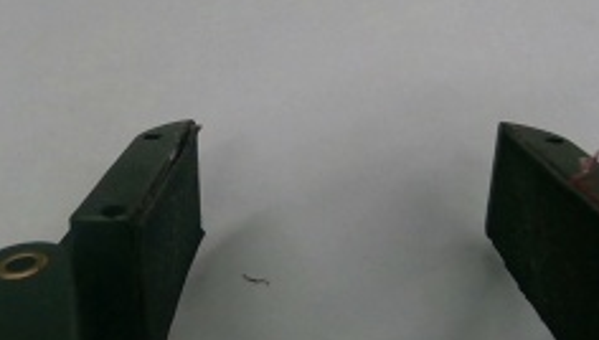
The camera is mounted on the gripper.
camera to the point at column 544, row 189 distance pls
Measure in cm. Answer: 8 cm
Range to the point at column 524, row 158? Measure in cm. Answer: 8 cm
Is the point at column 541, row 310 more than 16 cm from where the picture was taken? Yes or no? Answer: no
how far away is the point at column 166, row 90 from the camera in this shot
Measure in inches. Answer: 5 in
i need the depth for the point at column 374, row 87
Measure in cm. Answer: 13 cm
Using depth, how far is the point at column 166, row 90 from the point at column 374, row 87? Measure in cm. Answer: 5 cm
